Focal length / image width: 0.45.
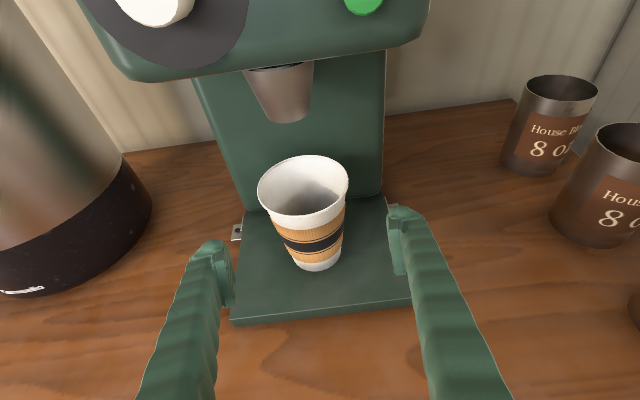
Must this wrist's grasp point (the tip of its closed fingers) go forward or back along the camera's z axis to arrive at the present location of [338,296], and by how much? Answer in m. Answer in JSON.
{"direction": "forward", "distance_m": 0.095}

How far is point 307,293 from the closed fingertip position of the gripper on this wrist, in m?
0.122

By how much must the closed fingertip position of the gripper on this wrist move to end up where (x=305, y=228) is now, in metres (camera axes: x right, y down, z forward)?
(-0.006, -0.010, 0.050)

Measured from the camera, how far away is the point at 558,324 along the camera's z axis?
0.980ft

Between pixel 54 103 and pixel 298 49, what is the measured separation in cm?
31.1

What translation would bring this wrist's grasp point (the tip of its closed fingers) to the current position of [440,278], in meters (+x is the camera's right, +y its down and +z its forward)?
(0.057, -0.004, -0.106)

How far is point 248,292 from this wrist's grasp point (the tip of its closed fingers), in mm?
150

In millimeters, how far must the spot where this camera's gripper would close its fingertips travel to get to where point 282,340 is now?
146

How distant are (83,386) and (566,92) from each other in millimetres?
687

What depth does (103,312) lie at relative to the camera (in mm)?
368

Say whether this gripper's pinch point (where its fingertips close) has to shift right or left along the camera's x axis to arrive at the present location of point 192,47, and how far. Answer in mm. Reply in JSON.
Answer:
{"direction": "left", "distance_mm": 65}

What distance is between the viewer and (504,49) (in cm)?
54.7

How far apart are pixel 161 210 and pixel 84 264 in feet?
0.428

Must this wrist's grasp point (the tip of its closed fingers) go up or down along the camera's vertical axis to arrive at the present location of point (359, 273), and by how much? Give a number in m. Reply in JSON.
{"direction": "down", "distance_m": 0.047}

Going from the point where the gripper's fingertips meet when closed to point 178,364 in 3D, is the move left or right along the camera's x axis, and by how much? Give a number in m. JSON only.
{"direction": "left", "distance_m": 0.040}

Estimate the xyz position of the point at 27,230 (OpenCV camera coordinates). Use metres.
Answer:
(-0.320, 0.033, 0.329)

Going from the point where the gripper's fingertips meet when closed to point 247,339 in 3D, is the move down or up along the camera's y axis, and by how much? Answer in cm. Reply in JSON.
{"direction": "down", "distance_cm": 11.3}

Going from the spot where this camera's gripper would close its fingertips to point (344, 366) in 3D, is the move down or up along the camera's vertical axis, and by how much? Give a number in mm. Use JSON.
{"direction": "down", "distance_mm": 126}

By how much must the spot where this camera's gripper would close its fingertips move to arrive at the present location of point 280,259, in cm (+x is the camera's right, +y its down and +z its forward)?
(-4.1, 3.6, 13.9)

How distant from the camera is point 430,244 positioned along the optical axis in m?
0.161
